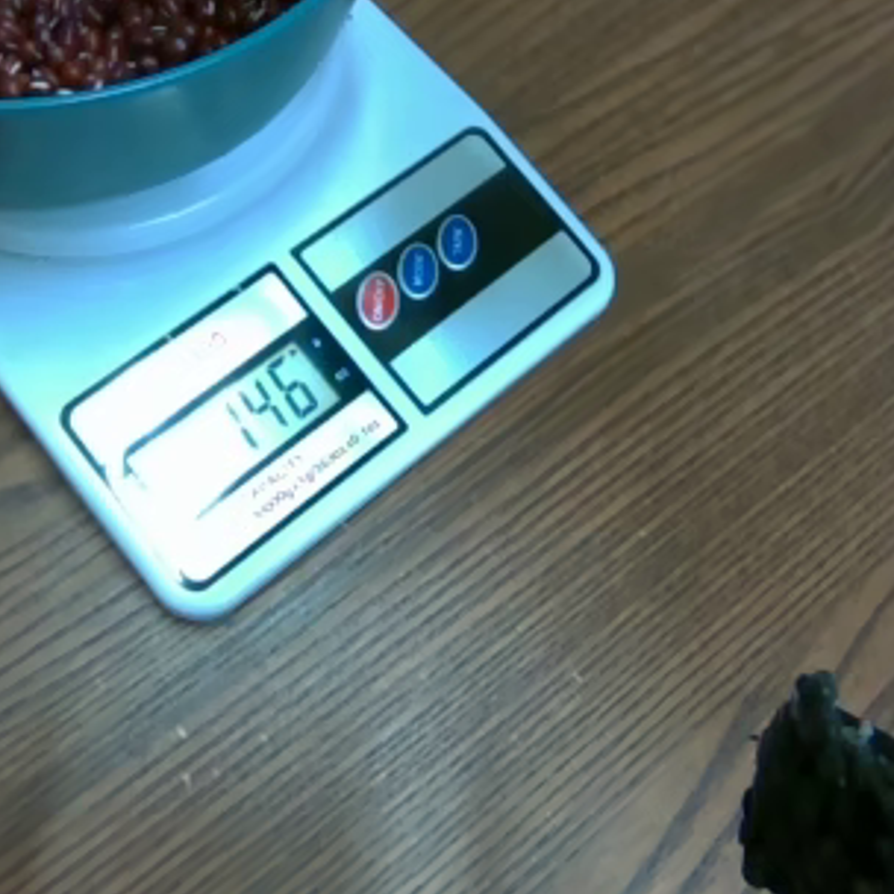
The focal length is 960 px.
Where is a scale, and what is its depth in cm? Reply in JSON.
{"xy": [248, 327], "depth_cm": 24.3}
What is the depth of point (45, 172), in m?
0.20
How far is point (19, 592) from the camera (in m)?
0.23
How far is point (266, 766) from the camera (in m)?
0.23
